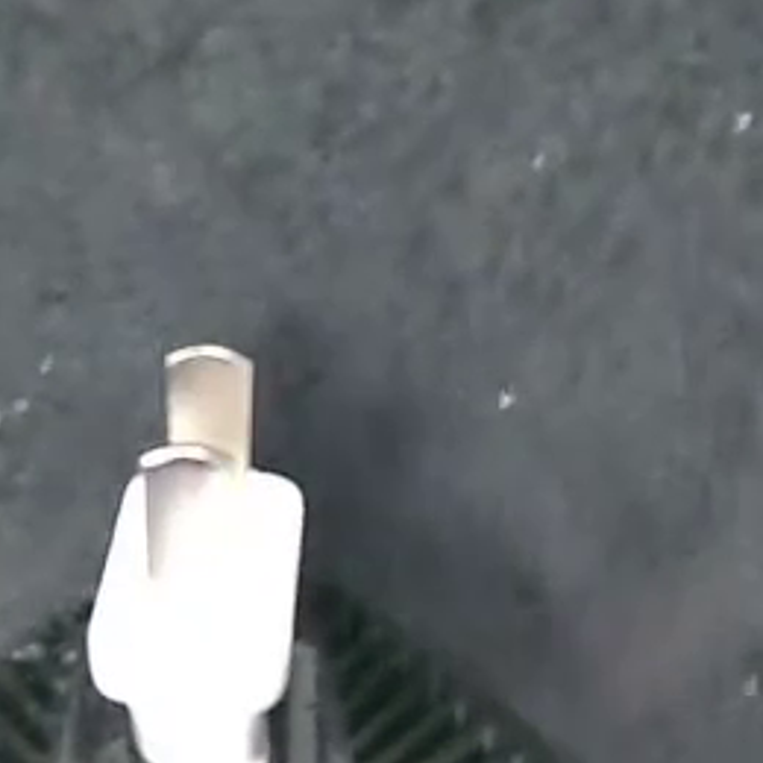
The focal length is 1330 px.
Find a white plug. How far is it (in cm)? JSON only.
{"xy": [195, 605], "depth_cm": 10.7}
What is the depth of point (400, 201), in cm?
10.6
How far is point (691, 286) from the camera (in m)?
0.109
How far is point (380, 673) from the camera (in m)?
0.114
